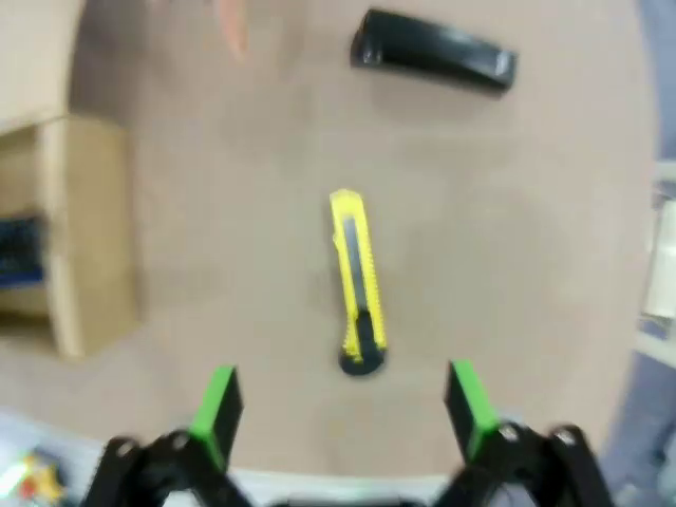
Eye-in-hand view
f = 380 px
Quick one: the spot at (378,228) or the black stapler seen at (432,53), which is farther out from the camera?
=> the spot at (378,228)
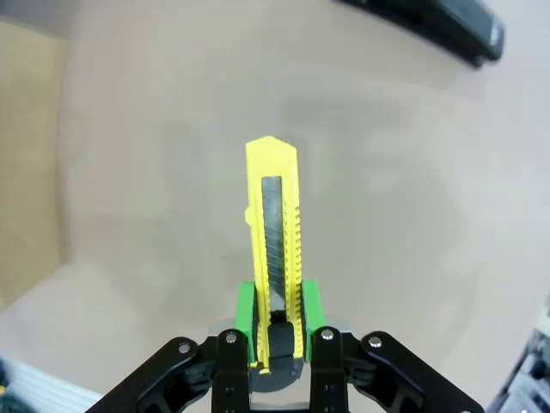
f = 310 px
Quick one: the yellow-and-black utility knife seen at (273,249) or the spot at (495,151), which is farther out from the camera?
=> the spot at (495,151)
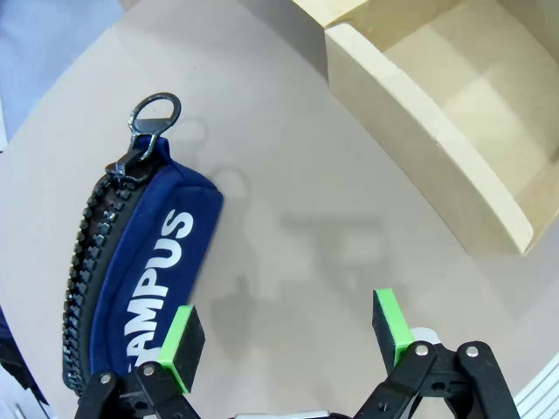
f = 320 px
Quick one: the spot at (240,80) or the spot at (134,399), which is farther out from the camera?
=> the spot at (240,80)
